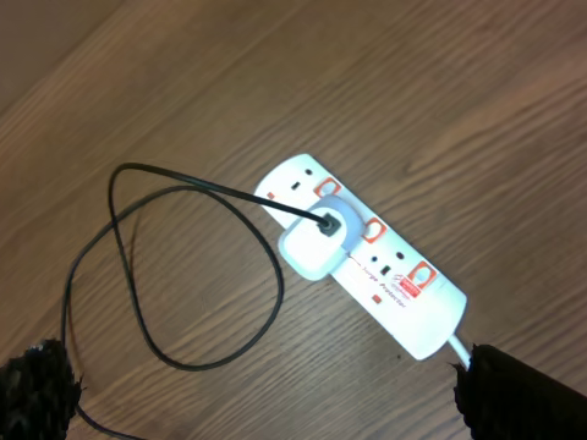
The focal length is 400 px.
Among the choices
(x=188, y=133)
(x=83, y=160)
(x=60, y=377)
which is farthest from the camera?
(x=83, y=160)

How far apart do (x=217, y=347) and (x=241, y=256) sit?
93 millimetres

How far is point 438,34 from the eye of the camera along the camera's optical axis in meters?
0.38

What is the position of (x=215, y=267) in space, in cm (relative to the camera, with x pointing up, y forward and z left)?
(-4.8, 39.9, 7.9)

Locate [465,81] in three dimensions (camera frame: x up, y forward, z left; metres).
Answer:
(0.127, 0.368, -0.157)

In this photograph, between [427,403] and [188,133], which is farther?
[188,133]

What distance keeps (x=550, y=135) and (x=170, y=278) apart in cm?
37.8

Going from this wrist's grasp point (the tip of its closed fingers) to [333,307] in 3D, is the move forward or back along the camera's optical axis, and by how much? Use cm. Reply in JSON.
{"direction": "forward", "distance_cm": 27.2}

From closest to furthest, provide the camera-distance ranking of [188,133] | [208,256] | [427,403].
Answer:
[427,403]
[208,256]
[188,133]

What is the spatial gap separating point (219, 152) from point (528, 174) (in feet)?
0.95

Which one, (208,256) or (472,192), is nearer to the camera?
(472,192)

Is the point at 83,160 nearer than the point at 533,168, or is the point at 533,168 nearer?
the point at 533,168

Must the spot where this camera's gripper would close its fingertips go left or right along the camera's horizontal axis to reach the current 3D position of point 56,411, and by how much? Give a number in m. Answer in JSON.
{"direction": "left", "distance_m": 0.047}

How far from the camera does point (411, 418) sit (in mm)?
338

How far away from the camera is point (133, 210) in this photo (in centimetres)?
43.1

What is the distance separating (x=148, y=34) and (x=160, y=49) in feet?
0.09

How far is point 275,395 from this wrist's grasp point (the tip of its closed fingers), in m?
0.30

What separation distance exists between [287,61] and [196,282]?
0.25 m

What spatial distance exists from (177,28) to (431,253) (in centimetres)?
37.1

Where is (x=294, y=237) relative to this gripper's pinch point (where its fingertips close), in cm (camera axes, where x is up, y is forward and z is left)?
(2.0, 23.0, -0.4)

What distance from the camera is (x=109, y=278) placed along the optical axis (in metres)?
0.43

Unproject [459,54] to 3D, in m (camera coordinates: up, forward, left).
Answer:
(0.154, 0.373, -0.154)

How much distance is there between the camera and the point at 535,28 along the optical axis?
361 mm

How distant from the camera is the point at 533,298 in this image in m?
0.33

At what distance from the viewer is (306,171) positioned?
36.3 centimetres

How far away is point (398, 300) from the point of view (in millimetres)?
329

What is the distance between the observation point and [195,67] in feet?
1.44
